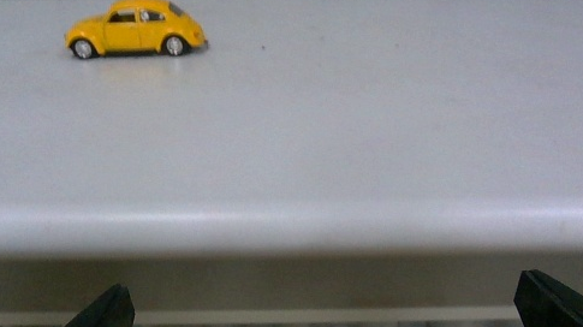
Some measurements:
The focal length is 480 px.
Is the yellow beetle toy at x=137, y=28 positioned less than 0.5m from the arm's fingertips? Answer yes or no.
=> yes
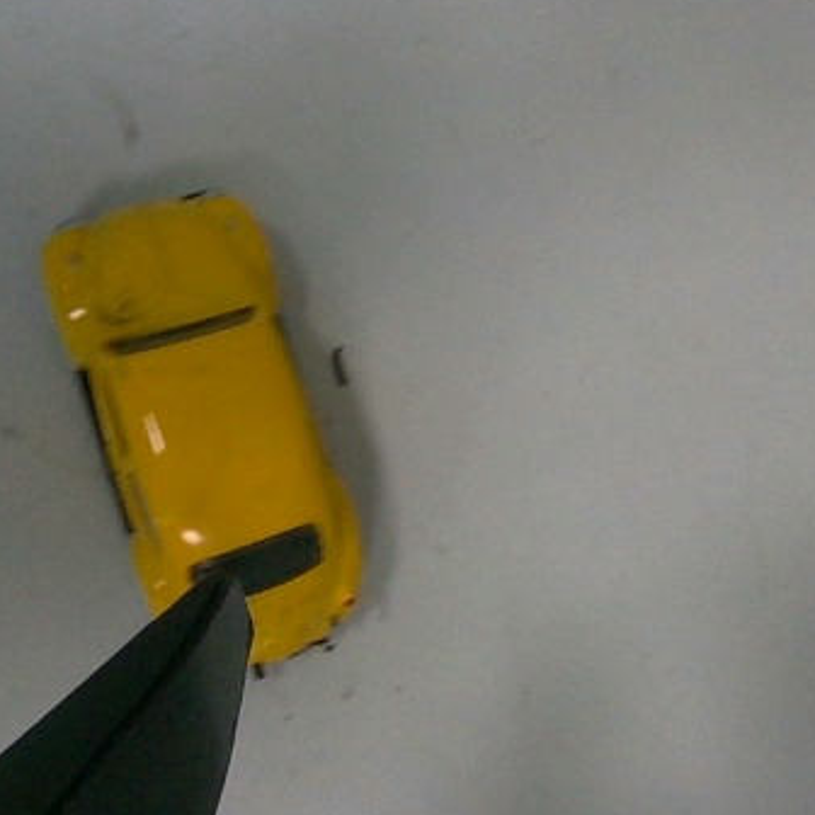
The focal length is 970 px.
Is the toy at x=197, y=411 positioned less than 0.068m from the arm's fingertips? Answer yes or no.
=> no
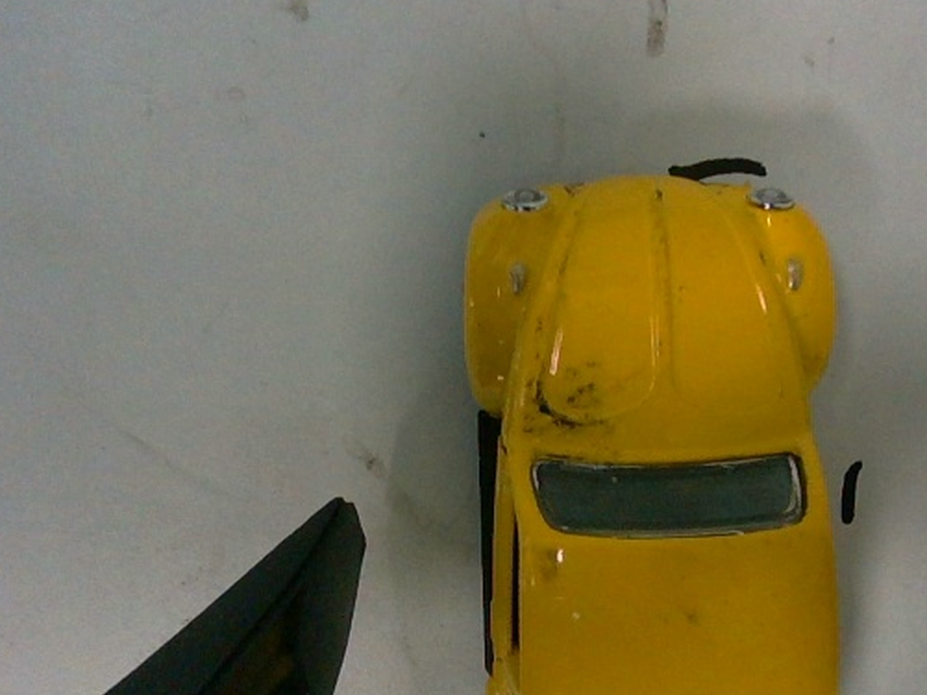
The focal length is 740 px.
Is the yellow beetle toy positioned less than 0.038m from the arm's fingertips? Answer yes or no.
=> yes
